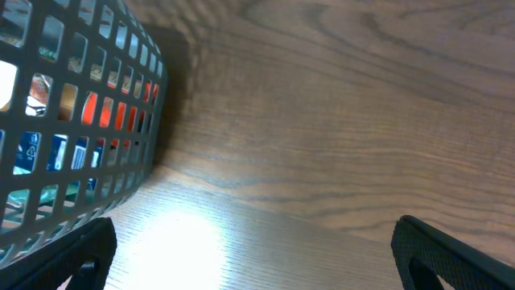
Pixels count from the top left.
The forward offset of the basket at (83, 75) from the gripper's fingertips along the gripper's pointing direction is 0.121 metres.
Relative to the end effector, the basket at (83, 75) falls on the left.
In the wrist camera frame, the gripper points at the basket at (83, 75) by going up.
